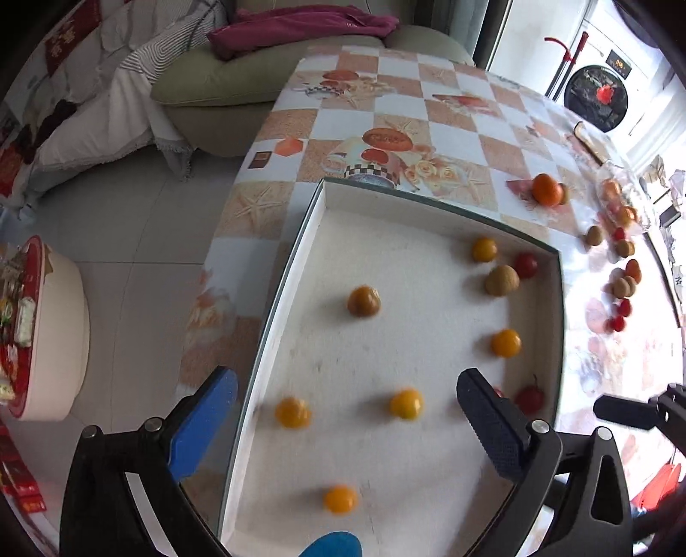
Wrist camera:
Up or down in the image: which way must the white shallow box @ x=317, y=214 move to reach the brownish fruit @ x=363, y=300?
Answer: down
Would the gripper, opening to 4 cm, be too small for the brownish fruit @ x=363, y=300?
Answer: no
